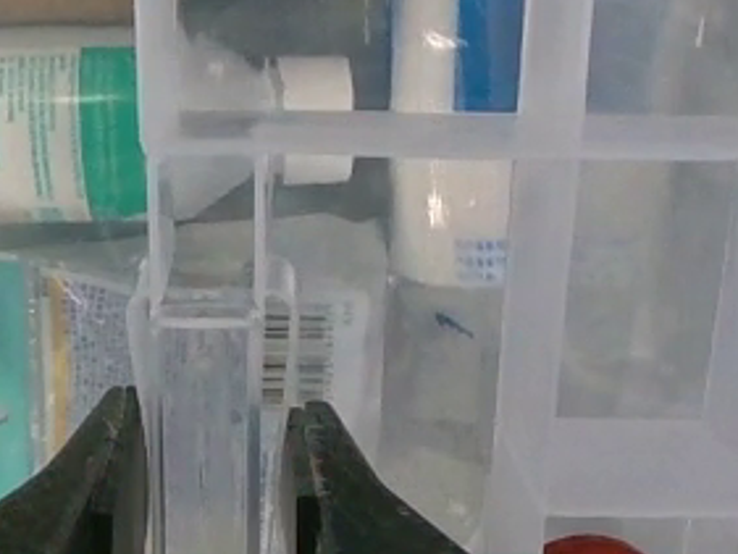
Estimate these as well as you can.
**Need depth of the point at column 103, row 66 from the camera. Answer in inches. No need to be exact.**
It's roughly 8 inches from the lens.

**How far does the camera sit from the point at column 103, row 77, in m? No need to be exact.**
Roughly 0.21 meters from the viewpoint.

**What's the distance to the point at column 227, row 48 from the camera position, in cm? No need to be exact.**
About 25 centimeters.

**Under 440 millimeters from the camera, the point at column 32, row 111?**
Yes

